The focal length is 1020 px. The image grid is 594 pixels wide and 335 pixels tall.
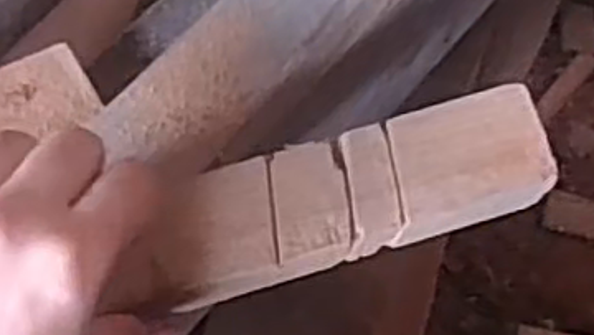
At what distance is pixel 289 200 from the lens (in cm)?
34.6

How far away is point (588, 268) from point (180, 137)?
503 mm

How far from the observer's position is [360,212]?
1.140 ft

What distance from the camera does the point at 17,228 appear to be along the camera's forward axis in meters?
0.262

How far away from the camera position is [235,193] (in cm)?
34.6

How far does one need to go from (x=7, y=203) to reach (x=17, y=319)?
3.2cm

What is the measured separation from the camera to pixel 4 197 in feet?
0.878

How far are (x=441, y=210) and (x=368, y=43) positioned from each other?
10.7cm

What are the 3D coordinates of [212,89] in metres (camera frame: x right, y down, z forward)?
(-0.032, -0.029, 0.387)

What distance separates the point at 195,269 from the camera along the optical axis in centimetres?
33.2

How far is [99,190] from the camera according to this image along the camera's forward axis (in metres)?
0.279

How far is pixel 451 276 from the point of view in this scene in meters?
0.781

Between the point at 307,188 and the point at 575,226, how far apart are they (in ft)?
1.654

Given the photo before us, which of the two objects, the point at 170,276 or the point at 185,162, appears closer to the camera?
the point at 170,276

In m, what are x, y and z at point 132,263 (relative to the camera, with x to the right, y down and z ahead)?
(-0.053, 0.031, 0.328)

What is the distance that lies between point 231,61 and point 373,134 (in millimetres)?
68

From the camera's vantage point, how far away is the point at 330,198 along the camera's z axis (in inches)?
13.67

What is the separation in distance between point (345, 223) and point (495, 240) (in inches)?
18.80

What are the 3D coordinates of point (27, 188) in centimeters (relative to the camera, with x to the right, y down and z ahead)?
(-7.3, 0.6, 27.2)
